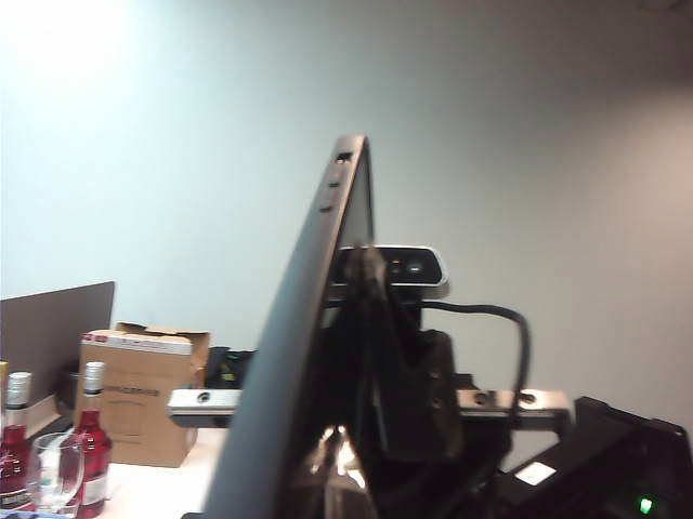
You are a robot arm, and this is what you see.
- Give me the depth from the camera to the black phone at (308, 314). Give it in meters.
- 0.094 m or so.
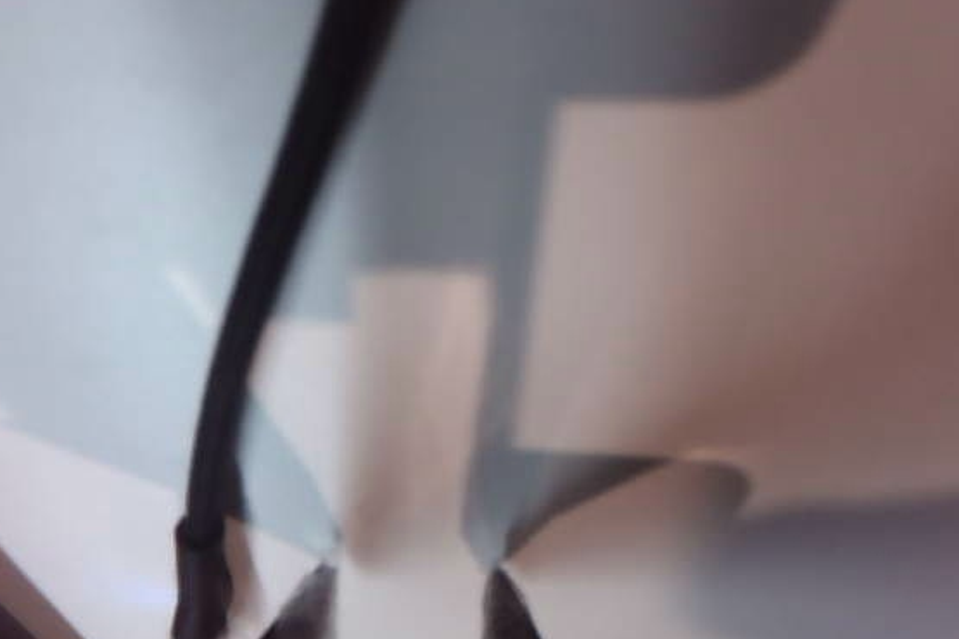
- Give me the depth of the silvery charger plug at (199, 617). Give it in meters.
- 0.112 m or so.
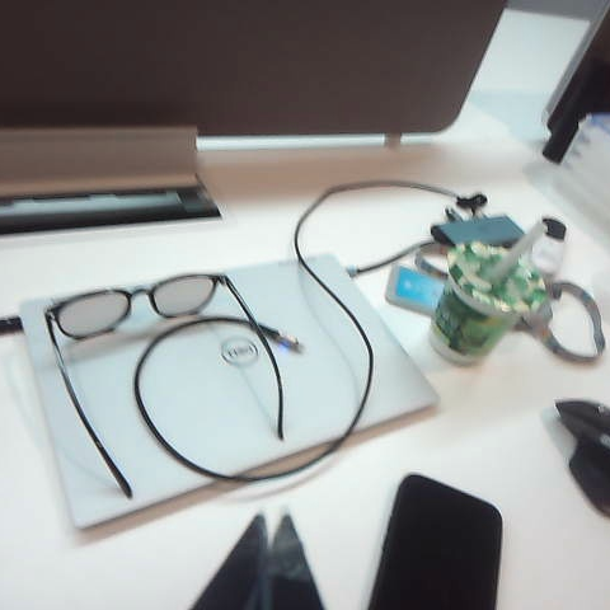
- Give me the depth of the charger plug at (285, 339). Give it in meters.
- 0.508 m or so.
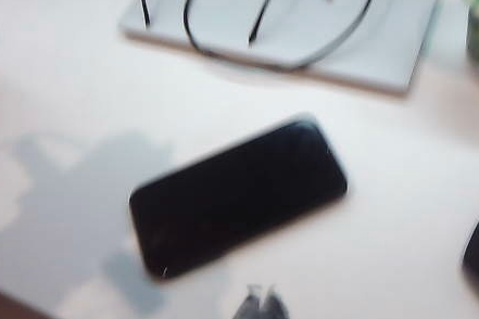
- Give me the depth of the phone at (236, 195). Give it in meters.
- 0.382 m or so.
